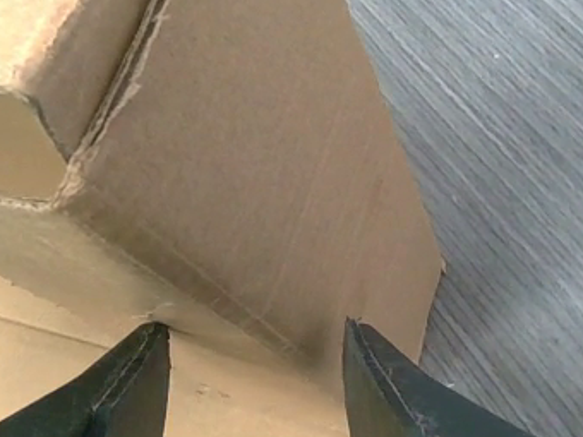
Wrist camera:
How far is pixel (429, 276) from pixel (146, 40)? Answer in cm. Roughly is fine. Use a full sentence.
The distance from pixel (429, 276) to pixel (146, 40) is 16cm.

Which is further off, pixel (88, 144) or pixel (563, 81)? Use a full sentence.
Of pixel (88, 144) and pixel (563, 81), the one with the larger depth is pixel (563, 81).

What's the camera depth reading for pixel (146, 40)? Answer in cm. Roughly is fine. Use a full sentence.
The distance between the lens and pixel (146, 40) is 9cm.

